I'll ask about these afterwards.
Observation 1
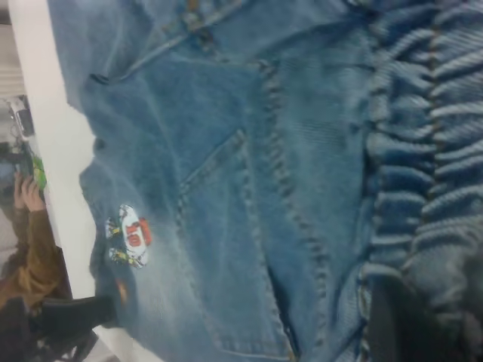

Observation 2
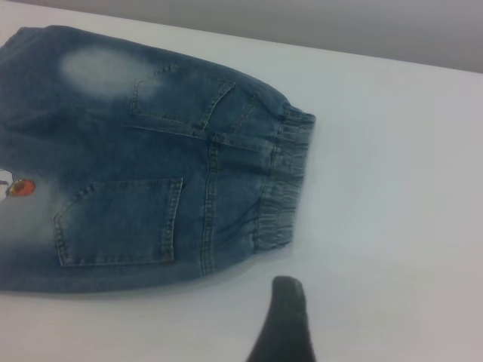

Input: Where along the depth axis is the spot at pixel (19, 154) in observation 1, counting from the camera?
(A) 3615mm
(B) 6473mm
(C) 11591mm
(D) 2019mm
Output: D
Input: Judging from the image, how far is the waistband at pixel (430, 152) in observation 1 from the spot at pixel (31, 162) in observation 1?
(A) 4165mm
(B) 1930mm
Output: B
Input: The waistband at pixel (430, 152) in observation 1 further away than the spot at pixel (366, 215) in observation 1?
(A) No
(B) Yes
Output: A
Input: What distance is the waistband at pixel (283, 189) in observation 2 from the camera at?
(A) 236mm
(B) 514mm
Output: B
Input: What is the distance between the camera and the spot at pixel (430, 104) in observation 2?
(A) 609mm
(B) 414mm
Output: A
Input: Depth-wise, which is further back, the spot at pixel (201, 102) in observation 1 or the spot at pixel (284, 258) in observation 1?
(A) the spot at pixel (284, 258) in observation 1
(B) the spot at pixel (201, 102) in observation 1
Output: B
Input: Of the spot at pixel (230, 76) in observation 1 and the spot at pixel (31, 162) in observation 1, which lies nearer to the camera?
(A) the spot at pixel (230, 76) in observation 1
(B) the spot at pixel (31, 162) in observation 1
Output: A
